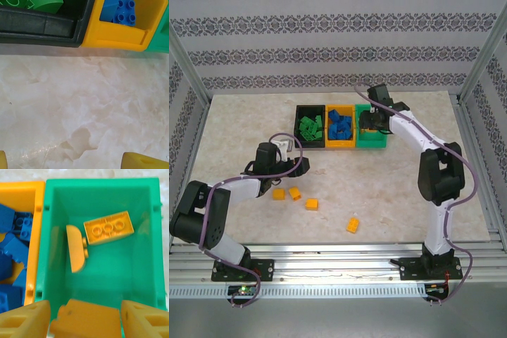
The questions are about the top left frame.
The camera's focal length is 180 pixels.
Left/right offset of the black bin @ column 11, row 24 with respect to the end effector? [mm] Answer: 43 mm left
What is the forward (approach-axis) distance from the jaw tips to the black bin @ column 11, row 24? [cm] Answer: 8.4 cm
